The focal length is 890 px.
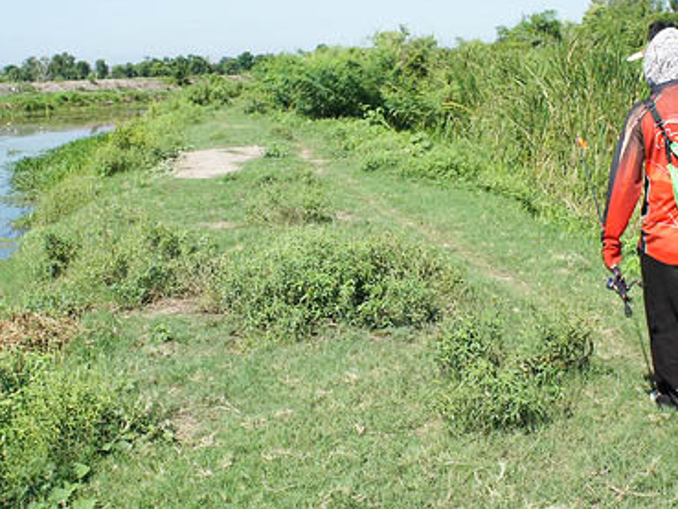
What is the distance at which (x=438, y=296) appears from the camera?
22.7 ft

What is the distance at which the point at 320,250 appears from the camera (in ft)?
23.6

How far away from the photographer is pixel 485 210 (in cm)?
1107

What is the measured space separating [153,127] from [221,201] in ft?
38.8

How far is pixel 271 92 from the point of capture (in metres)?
28.5

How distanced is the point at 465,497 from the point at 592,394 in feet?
4.62

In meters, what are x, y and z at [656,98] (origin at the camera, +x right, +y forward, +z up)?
(1.65, 4.50, 0.81)

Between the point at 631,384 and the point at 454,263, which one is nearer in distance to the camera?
the point at 631,384

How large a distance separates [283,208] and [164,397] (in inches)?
209

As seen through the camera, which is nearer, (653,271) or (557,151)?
(653,271)

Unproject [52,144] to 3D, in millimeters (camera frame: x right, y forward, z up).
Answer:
(-9976, 31290, 3869)

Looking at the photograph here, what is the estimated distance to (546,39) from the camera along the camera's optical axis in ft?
47.1

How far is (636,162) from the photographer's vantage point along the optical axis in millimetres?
4522

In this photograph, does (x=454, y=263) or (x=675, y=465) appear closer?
(x=675, y=465)

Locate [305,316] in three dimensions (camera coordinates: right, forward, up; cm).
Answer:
(-24, 654, -45)

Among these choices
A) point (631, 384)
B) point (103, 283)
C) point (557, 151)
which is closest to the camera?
point (631, 384)

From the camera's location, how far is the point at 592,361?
5.70m

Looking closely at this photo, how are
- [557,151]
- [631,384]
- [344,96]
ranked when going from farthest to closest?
[344,96] > [557,151] > [631,384]

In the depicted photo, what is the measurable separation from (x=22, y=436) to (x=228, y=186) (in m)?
9.03

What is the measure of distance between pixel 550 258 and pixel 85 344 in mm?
4377

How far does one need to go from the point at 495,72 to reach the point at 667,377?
1110 cm

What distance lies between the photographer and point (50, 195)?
1439cm

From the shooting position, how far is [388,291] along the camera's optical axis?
22.2 feet
